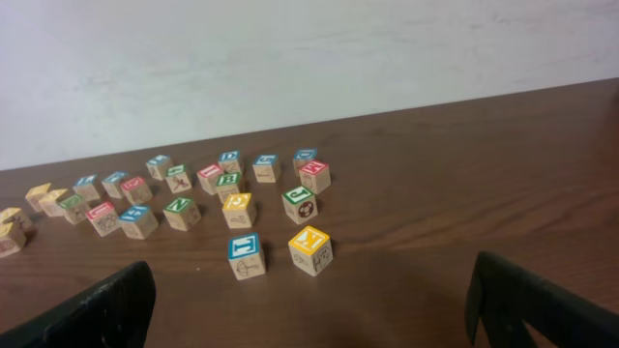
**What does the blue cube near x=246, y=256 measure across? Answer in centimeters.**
3.3 cm, roughly.

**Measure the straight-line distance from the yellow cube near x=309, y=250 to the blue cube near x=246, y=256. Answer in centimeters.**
6.2 cm

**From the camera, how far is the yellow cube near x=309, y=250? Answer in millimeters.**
Close to 291 mm.

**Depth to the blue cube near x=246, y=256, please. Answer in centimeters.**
I'd say 29.8 cm.

